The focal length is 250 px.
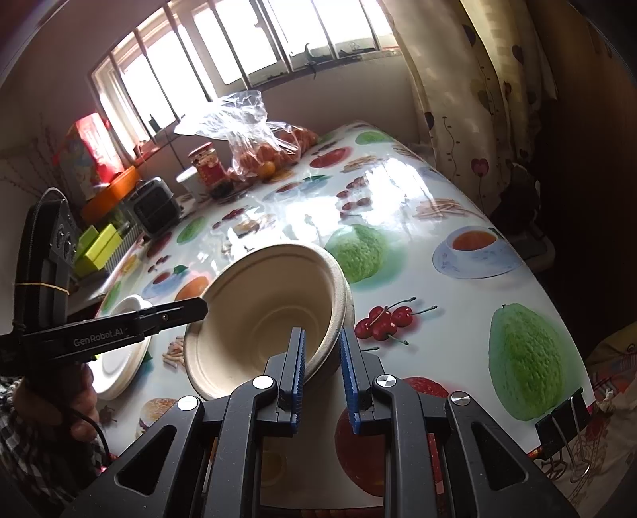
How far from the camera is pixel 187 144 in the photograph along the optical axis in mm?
694

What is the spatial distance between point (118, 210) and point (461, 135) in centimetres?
105.6

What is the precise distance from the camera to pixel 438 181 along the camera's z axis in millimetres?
287

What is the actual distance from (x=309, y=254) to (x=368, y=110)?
2.220ft

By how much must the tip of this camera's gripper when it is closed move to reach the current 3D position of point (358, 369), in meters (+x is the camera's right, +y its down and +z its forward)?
(0.014, 0.001, -0.044)

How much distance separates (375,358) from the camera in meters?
0.094

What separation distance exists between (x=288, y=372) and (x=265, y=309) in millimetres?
125

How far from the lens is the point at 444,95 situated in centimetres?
36.1

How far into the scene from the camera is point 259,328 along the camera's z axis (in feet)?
0.654

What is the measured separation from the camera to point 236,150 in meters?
0.510

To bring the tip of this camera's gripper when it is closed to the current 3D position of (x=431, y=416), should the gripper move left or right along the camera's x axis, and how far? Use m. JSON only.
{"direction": "right", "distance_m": 0.036}

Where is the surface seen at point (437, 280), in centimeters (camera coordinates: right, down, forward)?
(10.1, 0.8, 19.0)

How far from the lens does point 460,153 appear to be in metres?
0.414

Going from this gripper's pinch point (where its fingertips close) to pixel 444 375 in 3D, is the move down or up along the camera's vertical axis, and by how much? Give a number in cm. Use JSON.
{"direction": "down", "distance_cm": 3.4}

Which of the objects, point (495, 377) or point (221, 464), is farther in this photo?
point (495, 377)

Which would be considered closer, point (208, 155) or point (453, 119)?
point (453, 119)

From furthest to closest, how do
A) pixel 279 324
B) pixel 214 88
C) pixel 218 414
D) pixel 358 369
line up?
pixel 214 88 → pixel 279 324 → pixel 358 369 → pixel 218 414

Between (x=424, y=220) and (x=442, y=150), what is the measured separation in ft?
1.065

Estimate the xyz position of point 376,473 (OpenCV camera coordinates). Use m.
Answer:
(0.037, 0.127, 0.111)

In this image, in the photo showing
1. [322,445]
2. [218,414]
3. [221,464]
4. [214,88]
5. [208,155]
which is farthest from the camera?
[214,88]

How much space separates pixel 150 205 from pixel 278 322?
51.9cm

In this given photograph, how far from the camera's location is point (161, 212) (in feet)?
1.689

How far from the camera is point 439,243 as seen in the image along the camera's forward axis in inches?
8.50

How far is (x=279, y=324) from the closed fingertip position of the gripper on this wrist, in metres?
0.075

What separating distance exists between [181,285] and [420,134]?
0.787 m

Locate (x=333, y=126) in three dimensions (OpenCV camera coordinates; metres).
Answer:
(0.048, -0.443, 0.660)

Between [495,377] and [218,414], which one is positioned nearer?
[218,414]
